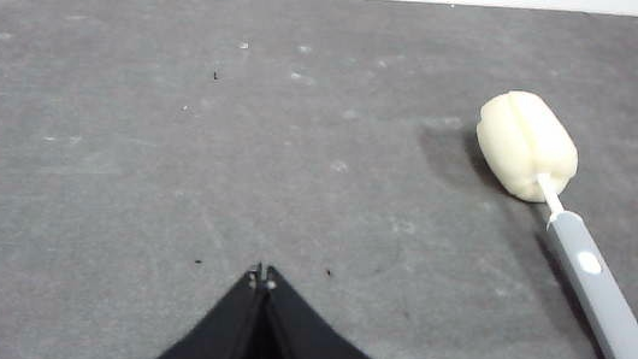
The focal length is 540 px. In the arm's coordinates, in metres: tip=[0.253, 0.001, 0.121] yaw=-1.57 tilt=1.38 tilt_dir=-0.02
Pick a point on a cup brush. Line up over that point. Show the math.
Cup brush: at (548, 192)
Spot straight below the gripper: below the image
Gap right in the image: about 0.186 m
Gap up in the image: about 0.187 m
Image right, in the arm's axes = (cos(yaw), sin(yaw)) = (cos(-1.57), sin(-1.57)) = (0.001, -1.000)
Image up, in the arm's axes = (-sin(yaw), cos(yaw)) = (1.000, 0.001)
Move = gap right * image right + gap up * image up = 0.186 * (0.001, -1.000) + 0.187 * (1.000, 0.001) = (0.187, -0.186) m
Target = tip + move = (0.253, 0.001) + (0.187, -0.186) = (0.440, -0.185) m
Distance to move = sqrt(0.187^2 + (-0.186)^2) = 0.264 m
Lined up to begin with (within 0.02 m)? 0.264 >= 0.02, so no
